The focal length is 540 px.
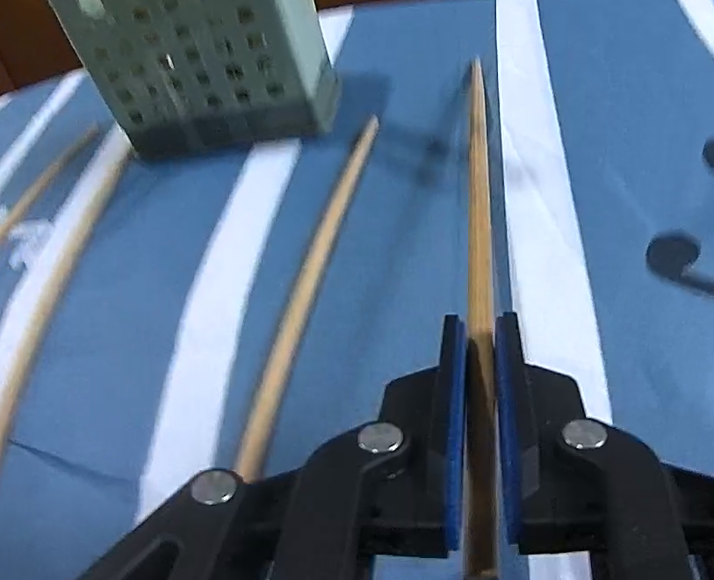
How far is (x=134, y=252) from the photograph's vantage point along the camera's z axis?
0.839 ft

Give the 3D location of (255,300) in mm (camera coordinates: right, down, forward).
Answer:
(-41, 5, 217)

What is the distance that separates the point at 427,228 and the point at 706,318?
11.3 centimetres

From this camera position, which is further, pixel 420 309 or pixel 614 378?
pixel 420 309

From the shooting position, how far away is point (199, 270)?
236 mm

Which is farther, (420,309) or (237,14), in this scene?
(237,14)

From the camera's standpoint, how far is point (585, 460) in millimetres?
72

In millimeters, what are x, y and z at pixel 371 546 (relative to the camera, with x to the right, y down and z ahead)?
(0, 38, 74)

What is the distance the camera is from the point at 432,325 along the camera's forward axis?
0.618ft

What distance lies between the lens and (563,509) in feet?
0.229

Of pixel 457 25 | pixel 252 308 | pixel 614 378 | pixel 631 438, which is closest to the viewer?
pixel 631 438

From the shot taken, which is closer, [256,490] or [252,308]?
[256,490]

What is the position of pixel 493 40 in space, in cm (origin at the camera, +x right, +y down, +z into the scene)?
(7.8, -14.9, 29.2)

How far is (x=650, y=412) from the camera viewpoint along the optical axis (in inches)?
5.74

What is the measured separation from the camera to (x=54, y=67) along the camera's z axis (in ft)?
4.996

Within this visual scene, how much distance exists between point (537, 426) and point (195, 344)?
15.9 centimetres

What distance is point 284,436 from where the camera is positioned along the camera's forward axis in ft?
0.584

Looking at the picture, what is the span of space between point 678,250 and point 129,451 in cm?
22.2

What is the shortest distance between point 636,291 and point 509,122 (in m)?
0.112

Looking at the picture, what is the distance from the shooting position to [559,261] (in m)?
0.188

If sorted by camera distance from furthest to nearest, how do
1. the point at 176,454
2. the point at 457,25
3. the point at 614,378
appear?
the point at 457,25, the point at 176,454, the point at 614,378

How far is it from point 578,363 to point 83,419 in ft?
0.637

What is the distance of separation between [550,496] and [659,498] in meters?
0.016
